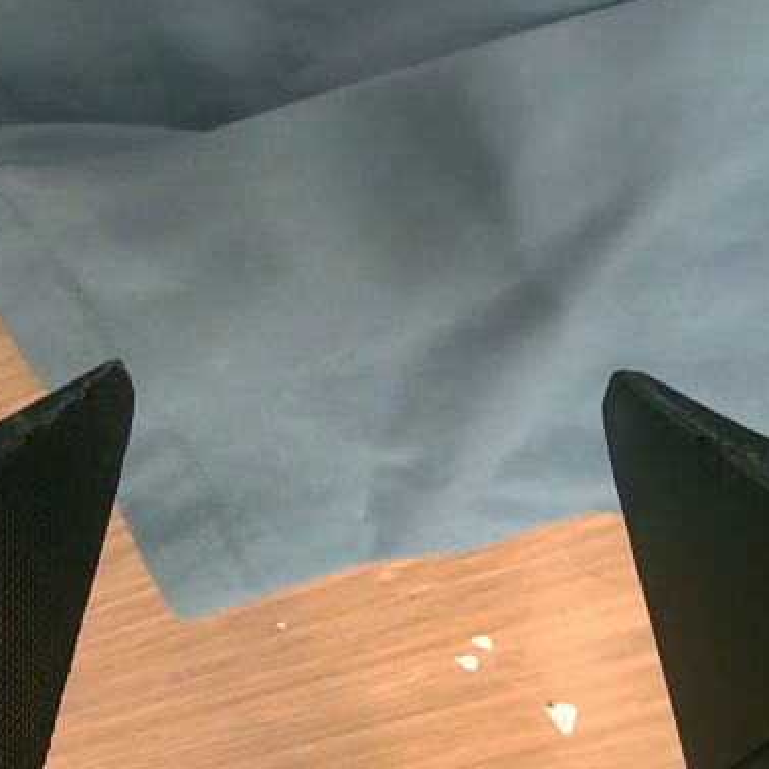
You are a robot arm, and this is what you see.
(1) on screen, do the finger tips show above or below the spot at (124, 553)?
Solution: In the picture, the finger tips are above the spot at (124, 553).
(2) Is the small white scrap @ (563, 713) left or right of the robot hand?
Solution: Going by the photo, right.
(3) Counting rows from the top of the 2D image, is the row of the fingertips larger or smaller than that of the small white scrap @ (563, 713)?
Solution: The row number is smaller for the fingertips.
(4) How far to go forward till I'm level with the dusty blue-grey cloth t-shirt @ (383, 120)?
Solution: About 5.5 cm.
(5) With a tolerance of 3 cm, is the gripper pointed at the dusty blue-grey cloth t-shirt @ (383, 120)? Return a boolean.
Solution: true
